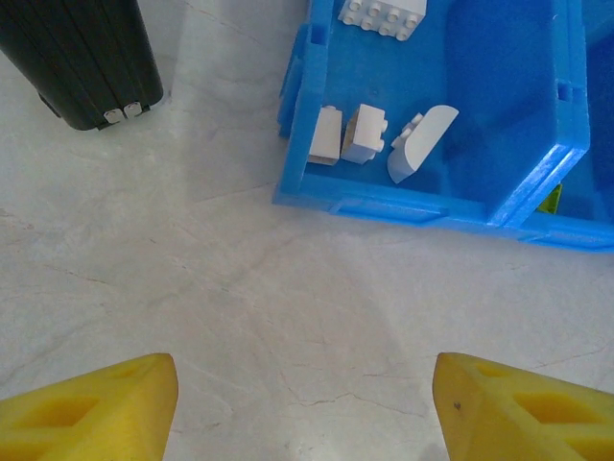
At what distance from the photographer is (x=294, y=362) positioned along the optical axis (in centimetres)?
26.4

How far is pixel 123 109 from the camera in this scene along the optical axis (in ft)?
0.784

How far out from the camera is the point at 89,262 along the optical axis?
0.812ft

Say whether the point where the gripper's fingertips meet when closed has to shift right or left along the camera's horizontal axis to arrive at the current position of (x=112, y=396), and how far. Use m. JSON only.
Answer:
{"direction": "left", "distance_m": 0.035}

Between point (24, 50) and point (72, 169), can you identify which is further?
point (72, 169)

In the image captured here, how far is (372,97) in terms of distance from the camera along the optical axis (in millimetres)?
307

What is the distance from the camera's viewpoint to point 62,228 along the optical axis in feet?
0.813

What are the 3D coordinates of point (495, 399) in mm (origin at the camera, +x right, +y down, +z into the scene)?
(35, 30, 67)

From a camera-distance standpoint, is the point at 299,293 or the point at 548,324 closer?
the point at 299,293

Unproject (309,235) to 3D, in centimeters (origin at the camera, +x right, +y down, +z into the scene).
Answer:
(0.6, 0.3, 28.2)

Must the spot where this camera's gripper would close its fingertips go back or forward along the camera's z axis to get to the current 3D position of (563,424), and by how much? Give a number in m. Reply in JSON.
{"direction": "back", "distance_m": 0.033}

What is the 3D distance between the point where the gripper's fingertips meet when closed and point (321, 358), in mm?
184

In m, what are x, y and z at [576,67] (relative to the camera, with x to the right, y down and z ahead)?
(0.157, -0.094, 0.213)

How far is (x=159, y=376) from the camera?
83mm

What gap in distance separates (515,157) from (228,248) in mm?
196

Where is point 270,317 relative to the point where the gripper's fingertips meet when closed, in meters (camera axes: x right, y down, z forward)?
(-0.023, 0.025, 0.173)

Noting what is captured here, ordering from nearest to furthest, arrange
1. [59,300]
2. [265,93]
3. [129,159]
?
[59,300], [129,159], [265,93]

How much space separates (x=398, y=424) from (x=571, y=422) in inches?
9.12

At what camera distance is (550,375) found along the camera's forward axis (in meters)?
0.303

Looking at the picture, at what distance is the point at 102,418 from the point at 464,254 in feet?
0.969

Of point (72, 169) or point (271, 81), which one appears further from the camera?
point (271, 81)

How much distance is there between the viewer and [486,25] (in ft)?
0.911

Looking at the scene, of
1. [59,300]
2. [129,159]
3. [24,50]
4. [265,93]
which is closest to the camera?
[24,50]

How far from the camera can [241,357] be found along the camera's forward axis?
0.844 ft

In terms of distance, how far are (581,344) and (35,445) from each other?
0.383 meters

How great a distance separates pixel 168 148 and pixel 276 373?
17.7 centimetres

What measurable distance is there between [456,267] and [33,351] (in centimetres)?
30.4
